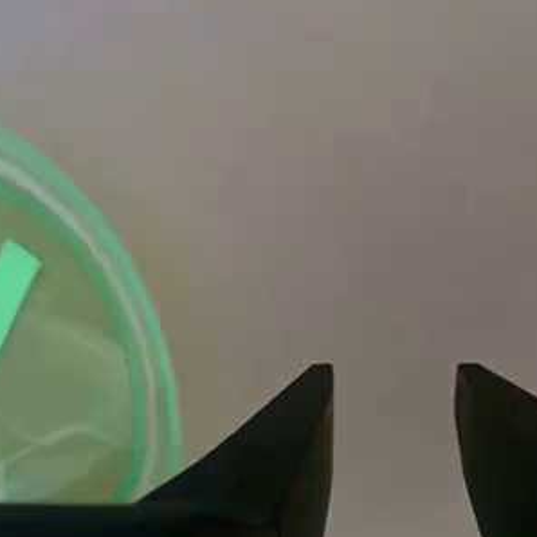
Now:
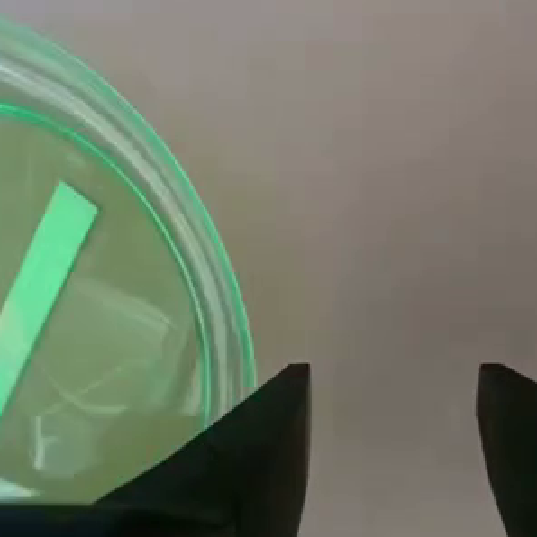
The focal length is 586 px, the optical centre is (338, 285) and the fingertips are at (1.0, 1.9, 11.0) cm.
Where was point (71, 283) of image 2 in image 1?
[19, 326]
